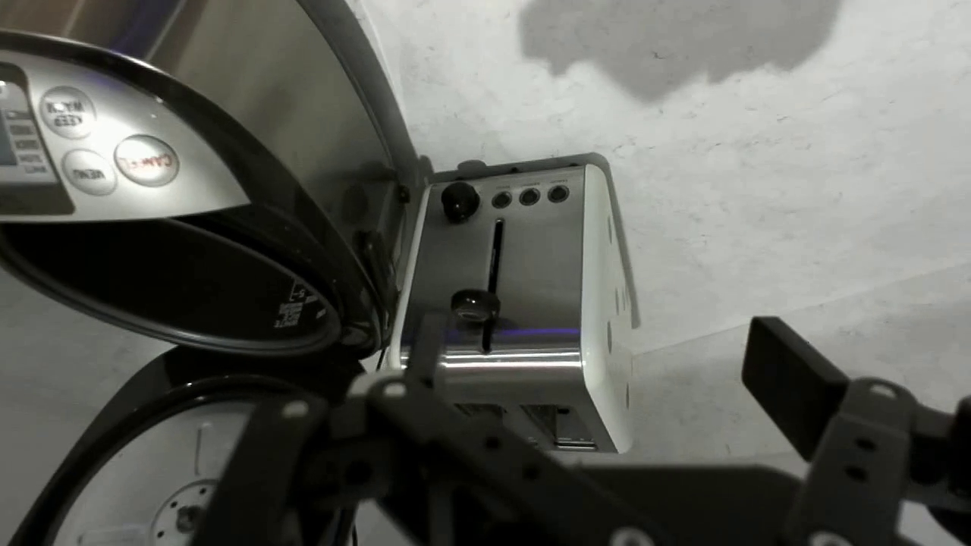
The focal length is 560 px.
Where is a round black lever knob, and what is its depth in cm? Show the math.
Position in the image: (460, 196)
Edges: (448, 185), (470, 217)
Size in pixels = √((470 - 448)² + (217 - 185)²) = 39 px
True size ≈ 3.0 cm
Depth = focal length × true size / size in pixels = 560 × 3.0 / 39 = 43.1 cm
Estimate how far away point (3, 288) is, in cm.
73.0
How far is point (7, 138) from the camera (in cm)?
22.7
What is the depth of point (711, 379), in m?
0.684
